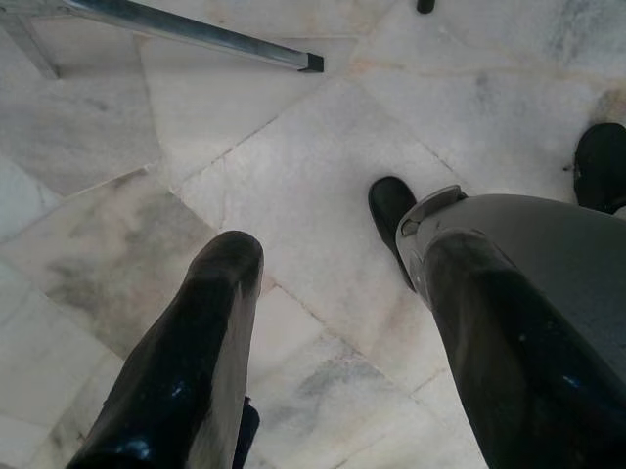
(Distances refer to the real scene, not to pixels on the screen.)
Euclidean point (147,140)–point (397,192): 15.5in
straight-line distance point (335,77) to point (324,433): 23.3in
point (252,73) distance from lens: 22.9in
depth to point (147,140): 24.0in
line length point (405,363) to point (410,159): 13.1in
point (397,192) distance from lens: 22.8in
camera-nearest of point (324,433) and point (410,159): Point (410,159)
